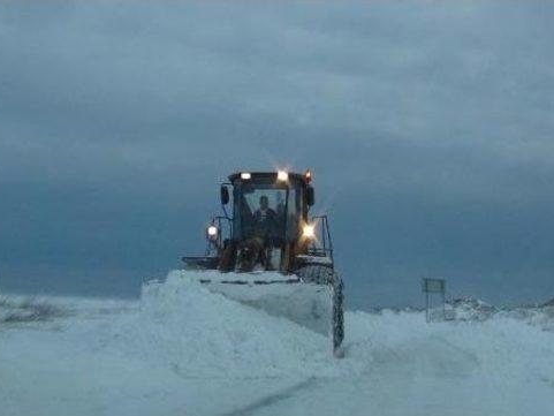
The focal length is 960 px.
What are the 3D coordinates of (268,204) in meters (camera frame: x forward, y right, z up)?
(23.67, -0.20, 0.08)

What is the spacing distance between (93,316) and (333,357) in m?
17.3

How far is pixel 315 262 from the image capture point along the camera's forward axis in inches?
882

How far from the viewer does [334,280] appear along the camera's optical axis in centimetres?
2156

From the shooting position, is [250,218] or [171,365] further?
[250,218]

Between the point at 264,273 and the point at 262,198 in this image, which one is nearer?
the point at 264,273

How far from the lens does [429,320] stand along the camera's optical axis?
165ft

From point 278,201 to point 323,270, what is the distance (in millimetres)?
3068

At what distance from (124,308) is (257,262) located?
2447cm

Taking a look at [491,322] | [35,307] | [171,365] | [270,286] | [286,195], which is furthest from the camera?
[491,322]

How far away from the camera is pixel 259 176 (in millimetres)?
23715

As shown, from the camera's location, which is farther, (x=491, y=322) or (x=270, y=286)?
(x=491, y=322)

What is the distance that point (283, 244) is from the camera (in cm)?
2271

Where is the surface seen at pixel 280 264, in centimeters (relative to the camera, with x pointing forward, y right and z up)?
(2211, 8, -130)

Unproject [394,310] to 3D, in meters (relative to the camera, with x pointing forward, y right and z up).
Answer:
(73.29, 8.93, -7.79)

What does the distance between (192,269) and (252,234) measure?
173cm

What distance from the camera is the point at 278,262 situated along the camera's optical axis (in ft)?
72.5

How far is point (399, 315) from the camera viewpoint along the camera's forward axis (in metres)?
62.6

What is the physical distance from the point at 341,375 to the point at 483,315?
47.2m

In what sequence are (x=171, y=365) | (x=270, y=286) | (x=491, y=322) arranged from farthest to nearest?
(x=491, y=322) → (x=270, y=286) → (x=171, y=365)

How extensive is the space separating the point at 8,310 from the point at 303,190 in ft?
48.5

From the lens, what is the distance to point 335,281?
21.8m

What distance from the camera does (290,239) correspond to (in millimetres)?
23025
